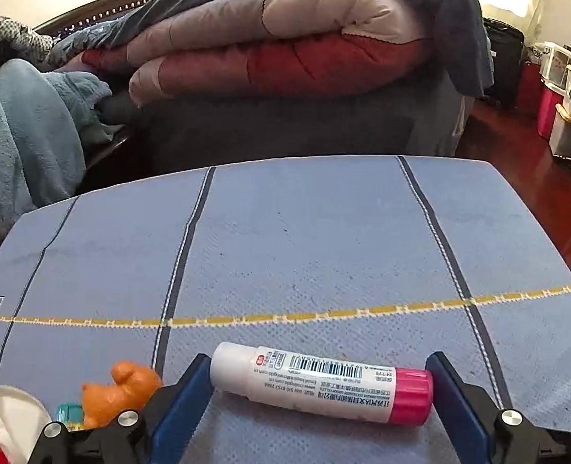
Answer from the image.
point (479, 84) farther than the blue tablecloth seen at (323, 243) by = 3.6 inches
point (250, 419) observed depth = 4.2 inches
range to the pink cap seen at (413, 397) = 3.4 inches
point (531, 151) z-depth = 51.4 inches
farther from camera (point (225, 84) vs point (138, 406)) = Point (225, 84)
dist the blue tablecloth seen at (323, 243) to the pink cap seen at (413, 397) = 4.2 inches
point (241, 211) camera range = 8.2 inches
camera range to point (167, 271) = 6.9 inches
